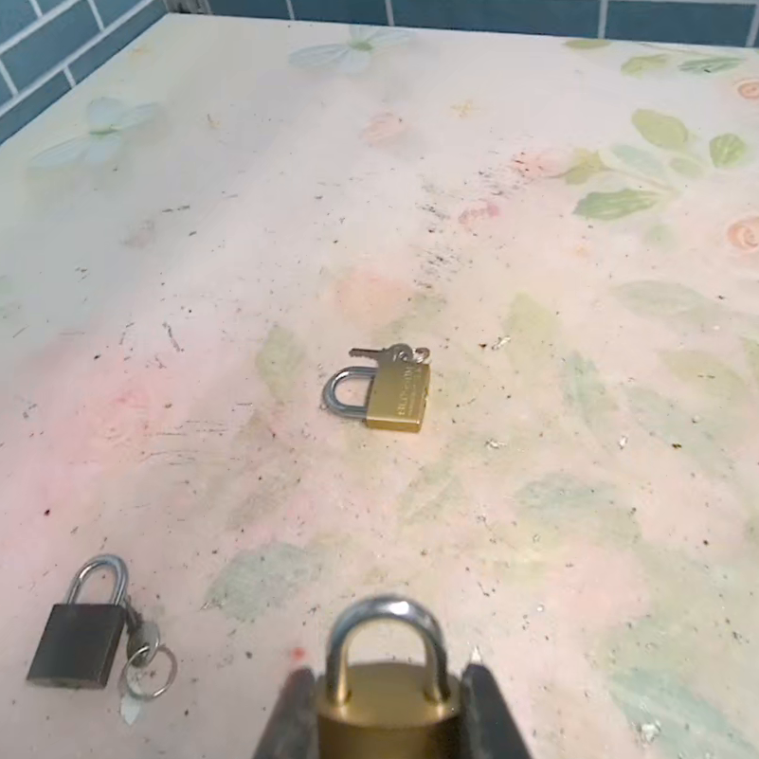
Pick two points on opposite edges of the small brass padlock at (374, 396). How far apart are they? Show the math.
True span ≈ 4.1 cm
Edges: (370, 427), (381, 350)
Span in the image = √((381 - 370)² + (427 - 350)²) = 78 px
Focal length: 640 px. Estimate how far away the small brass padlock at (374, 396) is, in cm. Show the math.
Distance from the camera = focal length × true span / span in the image = 640 × 4.1 / 78 = 33.6 cm
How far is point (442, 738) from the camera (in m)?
0.077
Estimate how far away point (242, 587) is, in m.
0.278
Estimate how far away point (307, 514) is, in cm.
29.6
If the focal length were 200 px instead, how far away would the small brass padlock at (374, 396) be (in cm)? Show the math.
Distance from the camera = focal length × true span / span in the image = 200 × 4.1 / 78 = 10.5 cm
